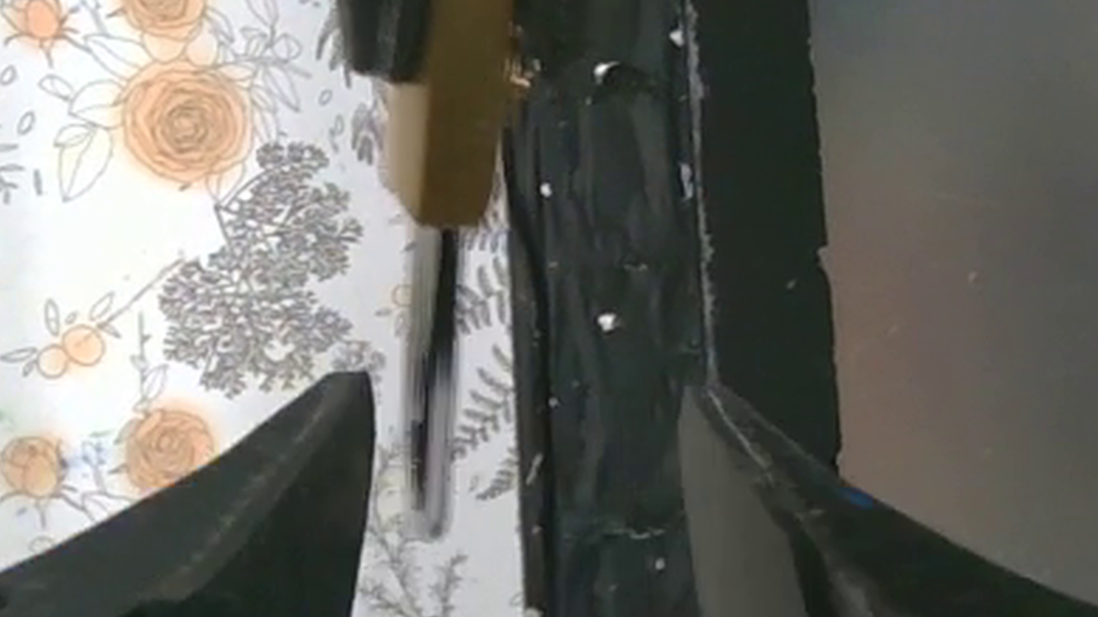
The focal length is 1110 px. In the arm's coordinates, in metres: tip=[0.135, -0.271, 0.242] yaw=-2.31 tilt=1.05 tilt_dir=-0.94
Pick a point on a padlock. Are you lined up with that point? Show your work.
Padlock: at (451, 105)
Going straight down, the gripper lands at: (297, 416)
Gap right in the picture ≈ -0.022 m, ignoring height (the point only appears right of the landing spot because of the viewpoint)
Gap up in the picture ≈ 0.029 m
Picture right, in the arm's axes = (cos(yaw), sin(yaw)) = (cos(-2.31), sin(-2.31)) = (-0.674, -0.739)
Picture up, in the arm's axes = (-sin(yaw), cos(yaw)) = (0.739, -0.674)
Move = gap right * picture right + gap up * picture up = -0.022 * (-0.674, -0.739) + 0.029 * (0.739, -0.674) = (0.036, -0.003) m
New position = tip + move = (0.135, -0.271) + (0.036, -0.003) = (0.171, -0.274) m
Distance to move = sqrt(0.036^2 + (-0.003)^2) = 0.036 m
Lined up (within 0.02 m)? 0.036 >= 0.02, so no
